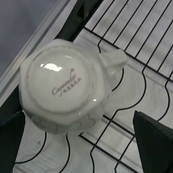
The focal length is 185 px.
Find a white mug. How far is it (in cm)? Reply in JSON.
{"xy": [63, 91], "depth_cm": 12.4}
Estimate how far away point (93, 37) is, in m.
0.255
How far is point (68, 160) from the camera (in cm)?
23.9
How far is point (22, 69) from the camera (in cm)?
12.8
